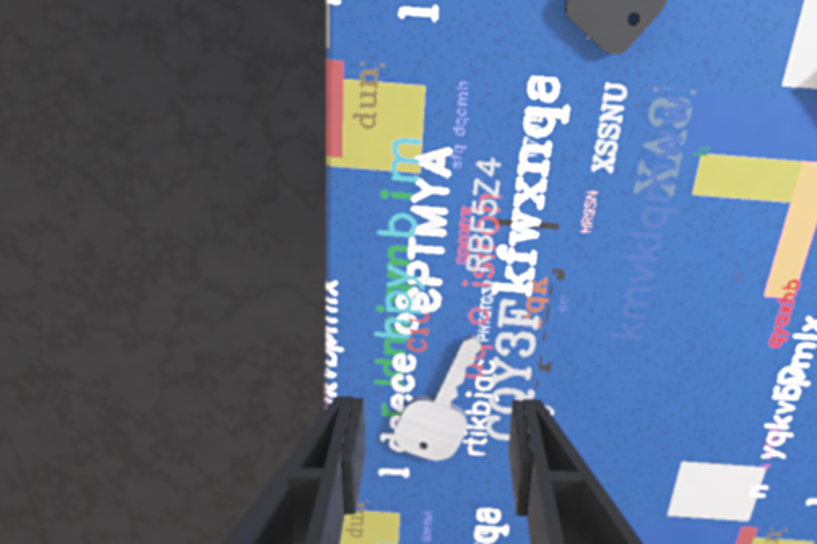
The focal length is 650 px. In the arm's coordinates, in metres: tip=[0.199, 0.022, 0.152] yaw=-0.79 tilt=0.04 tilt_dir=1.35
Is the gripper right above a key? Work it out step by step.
Key: at (437, 413)
Where the gripper would land: (446, 263)
Error right in the picture ≈ -0.002 m
Error up in the picture ≈ -0.063 m
Picture right, in the arm's axes = (cos(yaw), sin(yaw)) = (cos(-0.79), sin(-0.79)) = (0.704, -0.710)
Picture up, in the arm's axes = (-sin(yaw), cos(yaw)) = (0.710, 0.704)
Move = error right × picture right + error up × picture up = -0.002 × (0.704, -0.710) + (-0.063) × (0.710, 0.704) = (-0.046, -0.043) m
Goal = tip + move = (0.199, 0.022) + (-0.046, -0.043) = (0.153, -0.021) m
Length of the move = √((-0.046)² + (-0.043)²) = 0.063 m
Lined up (within 0.02 m)? 0.063 ≥ 0.02, so no
